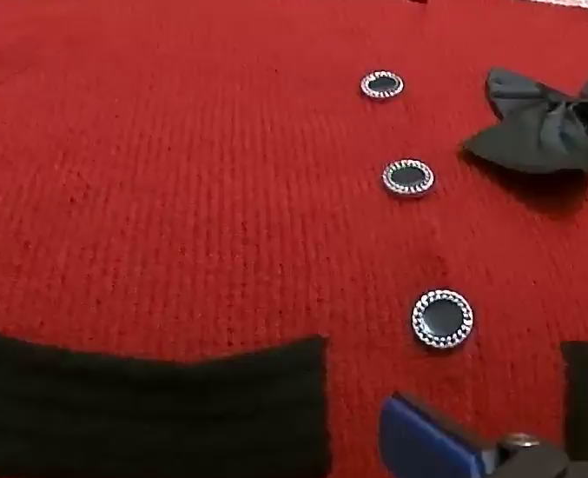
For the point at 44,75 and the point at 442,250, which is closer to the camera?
the point at 442,250

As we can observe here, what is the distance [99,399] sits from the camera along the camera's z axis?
7.38 inches

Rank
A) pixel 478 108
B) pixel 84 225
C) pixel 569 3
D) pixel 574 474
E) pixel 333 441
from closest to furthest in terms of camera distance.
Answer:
pixel 574 474, pixel 333 441, pixel 84 225, pixel 478 108, pixel 569 3

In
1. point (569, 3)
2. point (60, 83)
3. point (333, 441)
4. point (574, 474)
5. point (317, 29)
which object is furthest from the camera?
point (569, 3)

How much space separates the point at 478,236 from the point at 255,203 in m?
0.089

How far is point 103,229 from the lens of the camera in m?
0.227

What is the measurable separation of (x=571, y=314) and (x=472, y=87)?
151 millimetres

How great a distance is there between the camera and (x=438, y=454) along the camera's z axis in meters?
0.112

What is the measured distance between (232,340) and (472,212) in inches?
4.60

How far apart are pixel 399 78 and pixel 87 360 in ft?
0.687

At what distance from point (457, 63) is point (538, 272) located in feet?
0.517

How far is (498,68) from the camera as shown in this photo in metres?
0.350

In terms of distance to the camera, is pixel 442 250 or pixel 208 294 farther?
pixel 442 250

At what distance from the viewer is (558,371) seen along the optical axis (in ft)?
0.714

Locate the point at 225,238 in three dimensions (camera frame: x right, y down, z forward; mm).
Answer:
(-24, 0, 232)

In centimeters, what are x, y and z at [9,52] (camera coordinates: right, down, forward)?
(-14.4, -9.8, 30.4)

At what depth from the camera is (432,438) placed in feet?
0.376

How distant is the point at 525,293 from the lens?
0.770 feet

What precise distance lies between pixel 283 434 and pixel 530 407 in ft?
0.286

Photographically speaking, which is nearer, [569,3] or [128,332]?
[128,332]

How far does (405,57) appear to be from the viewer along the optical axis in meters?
0.350

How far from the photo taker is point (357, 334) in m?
0.215

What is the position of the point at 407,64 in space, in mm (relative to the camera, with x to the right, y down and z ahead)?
(64, -94, 343)
